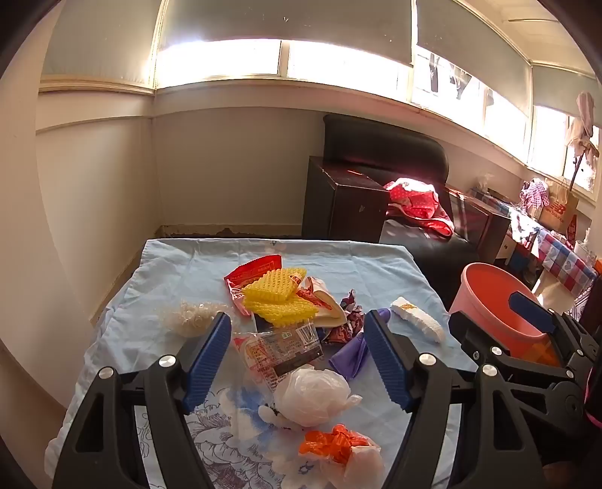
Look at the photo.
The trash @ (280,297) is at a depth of 24.9 centimetres.
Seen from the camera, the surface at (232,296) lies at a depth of 31.4 centimetres.
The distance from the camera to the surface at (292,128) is 116.9 centimetres.
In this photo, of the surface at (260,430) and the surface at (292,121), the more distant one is the surface at (292,121).
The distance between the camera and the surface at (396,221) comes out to 93.6 centimetres.
